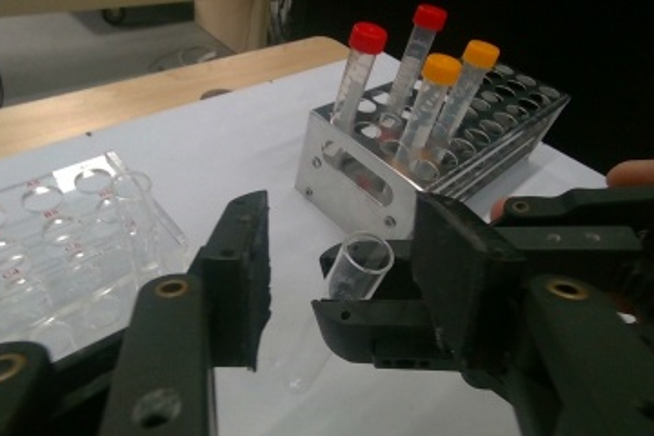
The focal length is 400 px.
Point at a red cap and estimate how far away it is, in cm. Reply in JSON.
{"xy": [369, 35], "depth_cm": 23.1}
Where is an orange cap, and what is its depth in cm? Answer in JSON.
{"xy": [442, 68], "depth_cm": 23.0}
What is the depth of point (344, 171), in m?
0.279
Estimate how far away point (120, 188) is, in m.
0.198
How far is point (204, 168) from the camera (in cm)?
32.6
